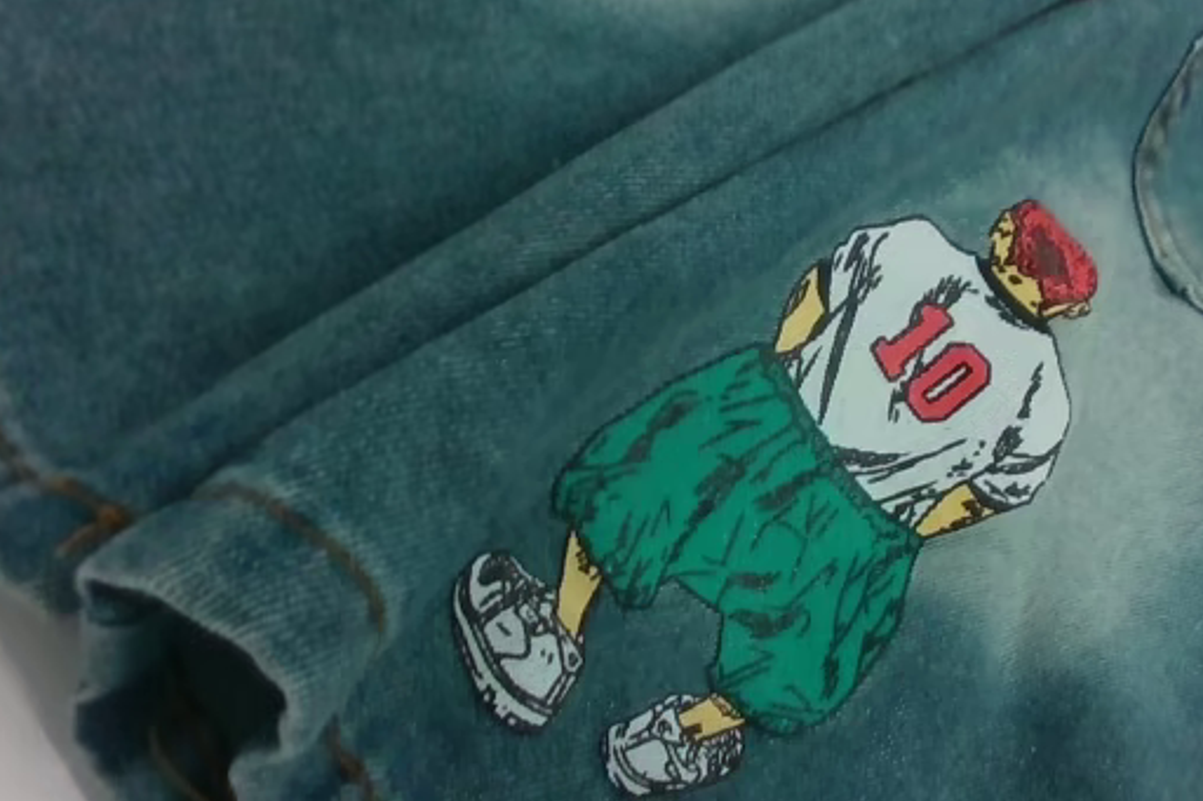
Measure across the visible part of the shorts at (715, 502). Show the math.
Actual size ≈ 5.6 cm
Edge pixels: (639, 406), (857, 680)
Apparent size = √((857 − 639)² + (680 − 406)²) = 350 px
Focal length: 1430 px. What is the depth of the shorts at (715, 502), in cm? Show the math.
Distance = focal length × actual size ÷ apparent size = 1430 × 5.6 ÷ 350 = 22.9 cm
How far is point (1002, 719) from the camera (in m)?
0.24
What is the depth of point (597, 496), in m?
0.21
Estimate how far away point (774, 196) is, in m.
0.21
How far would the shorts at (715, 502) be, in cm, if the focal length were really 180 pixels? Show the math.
Distance = focal length × actual size ÷ apparent size = 180 × 5.6 ÷ 350 = 2.9 cm
